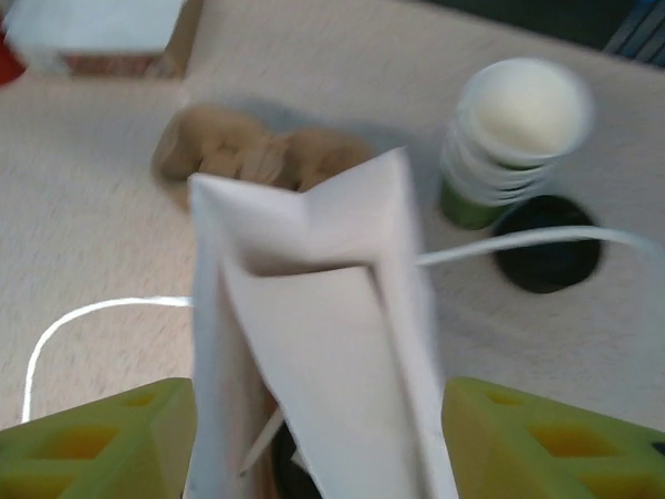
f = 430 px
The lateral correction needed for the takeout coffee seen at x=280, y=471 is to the left.
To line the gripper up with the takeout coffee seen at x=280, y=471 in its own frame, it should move 2.4 cm to the left and 20.4 cm down.
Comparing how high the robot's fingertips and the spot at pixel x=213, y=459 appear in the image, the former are higher.
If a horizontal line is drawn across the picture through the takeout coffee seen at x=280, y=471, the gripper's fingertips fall above it.
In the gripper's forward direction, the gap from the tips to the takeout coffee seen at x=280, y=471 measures 12.6 cm.
